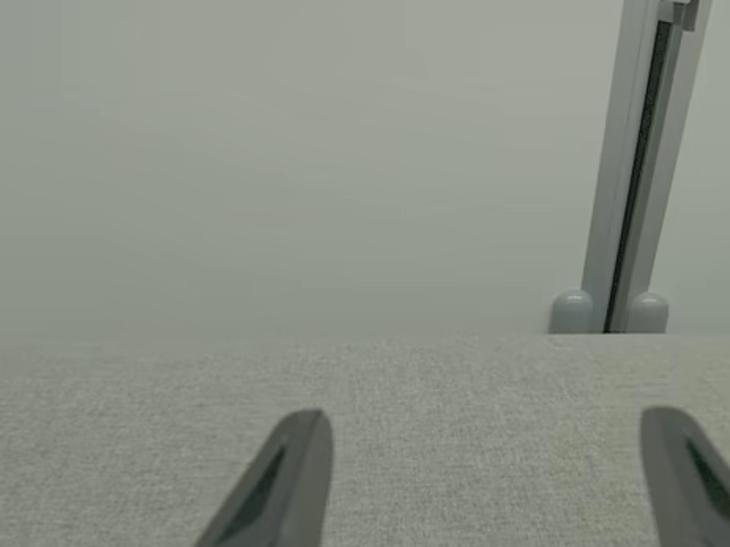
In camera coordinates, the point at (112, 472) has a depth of 0.279 metres.
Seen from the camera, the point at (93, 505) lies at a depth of 0.262 metres.
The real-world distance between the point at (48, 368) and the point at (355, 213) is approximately 0.354 metres.
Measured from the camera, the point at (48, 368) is 0.361 metres away.
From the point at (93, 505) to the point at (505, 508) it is 0.134 metres.
